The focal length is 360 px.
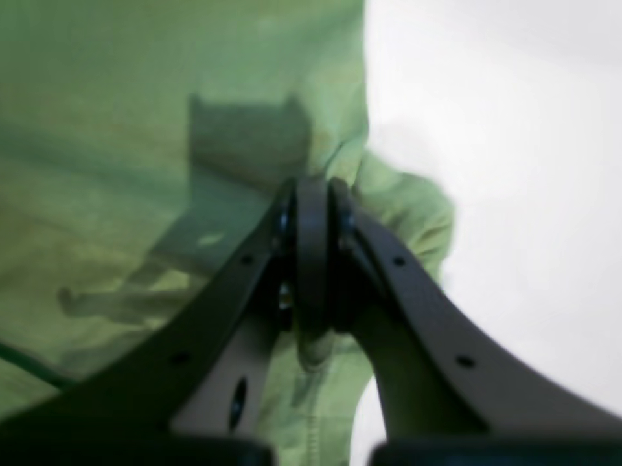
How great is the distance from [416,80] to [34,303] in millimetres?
187

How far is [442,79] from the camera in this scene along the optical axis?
0.144 metres

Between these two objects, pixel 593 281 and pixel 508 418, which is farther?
pixel 593 281

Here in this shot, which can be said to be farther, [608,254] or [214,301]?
[608,254]

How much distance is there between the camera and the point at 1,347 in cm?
15.8

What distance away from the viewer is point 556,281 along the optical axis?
0.652 ft

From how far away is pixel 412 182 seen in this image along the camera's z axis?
15.6 centimetres

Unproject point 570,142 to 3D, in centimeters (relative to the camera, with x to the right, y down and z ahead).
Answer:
(12.3, -4.3, 16.3)

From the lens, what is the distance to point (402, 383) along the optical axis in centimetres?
7.1

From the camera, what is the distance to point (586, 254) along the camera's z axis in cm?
19.3

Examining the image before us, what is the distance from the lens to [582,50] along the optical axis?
0.146 m

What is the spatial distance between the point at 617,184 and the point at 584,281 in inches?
2.32

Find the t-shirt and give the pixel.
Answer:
(68, 162)

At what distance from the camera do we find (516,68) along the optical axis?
0.146 meters

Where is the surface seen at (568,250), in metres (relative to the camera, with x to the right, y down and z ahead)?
(0.142, 0.010, 0.190)

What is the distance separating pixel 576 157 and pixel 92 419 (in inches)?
8.14

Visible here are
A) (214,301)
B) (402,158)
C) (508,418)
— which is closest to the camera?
(508,418)

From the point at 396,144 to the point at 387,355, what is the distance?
0.100 metres
